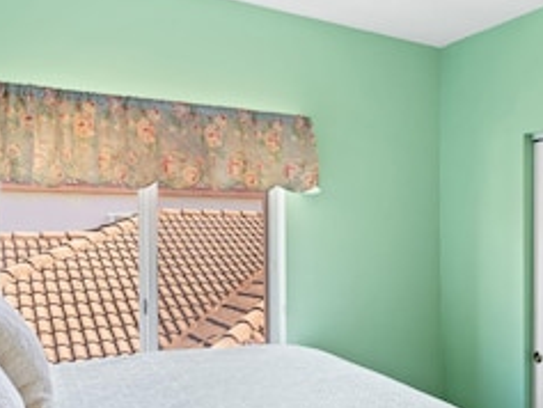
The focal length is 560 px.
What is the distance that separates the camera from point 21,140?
104 inches

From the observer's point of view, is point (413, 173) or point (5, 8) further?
point (413, 173)

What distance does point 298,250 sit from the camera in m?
3.03

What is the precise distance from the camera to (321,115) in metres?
3.09

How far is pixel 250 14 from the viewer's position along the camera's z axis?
301 centimetres

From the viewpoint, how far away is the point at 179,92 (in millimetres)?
2885

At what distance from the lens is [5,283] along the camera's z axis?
272cm

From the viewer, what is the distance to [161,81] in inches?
113

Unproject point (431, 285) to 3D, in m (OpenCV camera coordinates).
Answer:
(0.97, 0.48, 3.21)

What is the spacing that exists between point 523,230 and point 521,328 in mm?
506

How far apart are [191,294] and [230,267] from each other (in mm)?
237

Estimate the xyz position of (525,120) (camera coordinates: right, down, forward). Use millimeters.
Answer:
(1271, -429, 2610)

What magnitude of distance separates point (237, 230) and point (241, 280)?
26 centimetres

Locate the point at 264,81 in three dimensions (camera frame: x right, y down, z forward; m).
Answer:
(0.02, -0.60, 3.01)

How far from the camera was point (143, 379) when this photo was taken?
2.26 m

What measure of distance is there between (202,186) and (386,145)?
3.34 ft

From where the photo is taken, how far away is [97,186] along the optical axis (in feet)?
9.18

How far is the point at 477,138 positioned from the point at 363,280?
1016 mm

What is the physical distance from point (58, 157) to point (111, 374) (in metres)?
0.92
